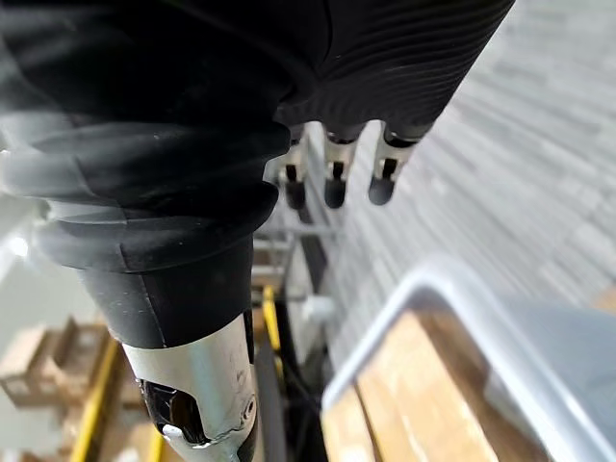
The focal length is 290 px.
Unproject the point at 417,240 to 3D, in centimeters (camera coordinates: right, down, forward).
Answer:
(38.5, -1.8, 97.4)

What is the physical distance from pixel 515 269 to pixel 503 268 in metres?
0.03

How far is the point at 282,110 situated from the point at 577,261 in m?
0.71

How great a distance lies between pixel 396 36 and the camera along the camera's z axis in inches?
2.62

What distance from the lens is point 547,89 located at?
1.998ft

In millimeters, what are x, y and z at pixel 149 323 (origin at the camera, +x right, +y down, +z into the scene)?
(-36, 19, 69)

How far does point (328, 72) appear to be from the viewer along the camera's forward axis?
0.07 metres

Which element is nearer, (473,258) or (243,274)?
(243,274)

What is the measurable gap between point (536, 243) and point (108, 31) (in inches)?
31.24

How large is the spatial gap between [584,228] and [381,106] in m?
0.68

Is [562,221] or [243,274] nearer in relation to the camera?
[243,274]

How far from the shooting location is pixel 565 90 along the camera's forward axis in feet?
1.89

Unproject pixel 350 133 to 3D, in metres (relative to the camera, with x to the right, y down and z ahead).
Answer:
(0.021, -0.049, 0.126)

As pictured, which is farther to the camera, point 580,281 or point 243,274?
point 580,281

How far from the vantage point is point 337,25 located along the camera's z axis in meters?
0.06

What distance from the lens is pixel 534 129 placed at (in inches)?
25.05

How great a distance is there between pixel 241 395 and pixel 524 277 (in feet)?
2.51

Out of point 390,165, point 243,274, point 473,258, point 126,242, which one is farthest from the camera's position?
point 473,258

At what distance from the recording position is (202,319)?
2.93 inches

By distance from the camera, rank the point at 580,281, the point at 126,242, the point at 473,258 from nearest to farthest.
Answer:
1. the point at 126,242
2. the point at 580,281
3. the point at 473,258

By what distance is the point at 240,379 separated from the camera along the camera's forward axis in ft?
0.30

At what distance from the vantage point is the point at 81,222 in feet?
0.19

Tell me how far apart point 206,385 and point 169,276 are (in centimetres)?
3.7
